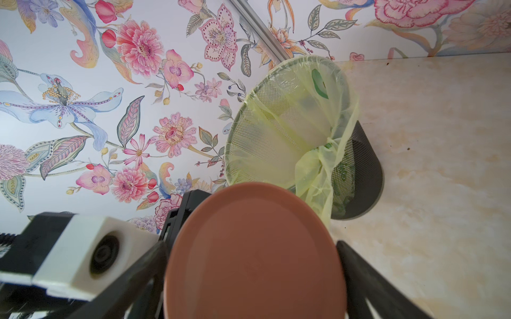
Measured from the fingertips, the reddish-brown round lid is two centimetres away.
